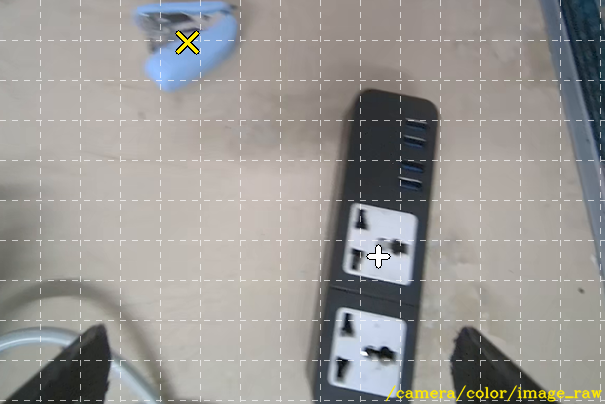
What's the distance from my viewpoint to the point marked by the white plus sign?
0.188 m.
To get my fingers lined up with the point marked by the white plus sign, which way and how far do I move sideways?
0.050 m right.
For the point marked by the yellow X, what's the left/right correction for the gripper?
0.059 m left.
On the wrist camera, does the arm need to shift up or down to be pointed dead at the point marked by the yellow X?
Up.
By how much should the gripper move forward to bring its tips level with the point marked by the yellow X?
0.154 m.
